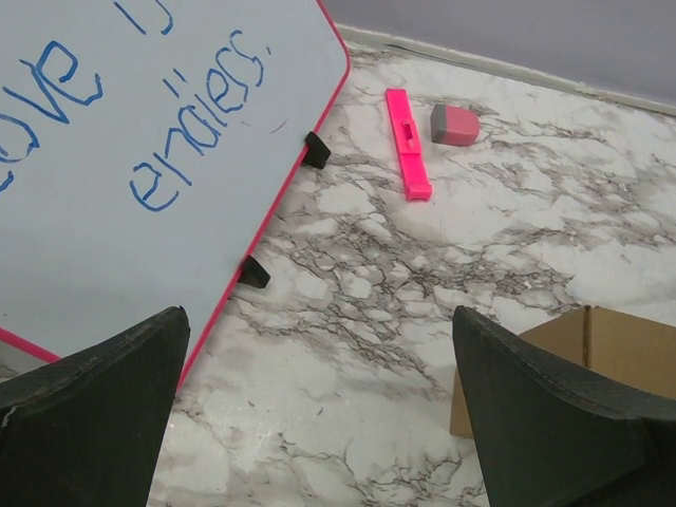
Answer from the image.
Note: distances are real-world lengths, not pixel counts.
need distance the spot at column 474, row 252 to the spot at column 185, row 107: The spot at column 474, row 252 and the spot at column 185, row 107 are 300 mm apart.
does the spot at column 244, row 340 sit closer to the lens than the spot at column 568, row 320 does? no
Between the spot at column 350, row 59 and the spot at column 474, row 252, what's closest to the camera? In this photo, of the spot at column 350, row 59 and the spot at column 474, row 252, the one closer to the camera is the spot at column 474, row 252.
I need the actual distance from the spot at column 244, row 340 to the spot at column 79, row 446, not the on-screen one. The distance from the spot at column 244, row 340 to the spot at column 79, row 446 is 304 mm.
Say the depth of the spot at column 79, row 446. Along the camera's viewing axis, the spot at column 79, row 446 is 86 mm out.
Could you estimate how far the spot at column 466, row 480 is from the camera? The scene depth at the spot at column 466, row 480 is 358 mm.
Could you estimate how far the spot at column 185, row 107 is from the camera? The spot at column 185, row 107 sits 351 mm from the camera.
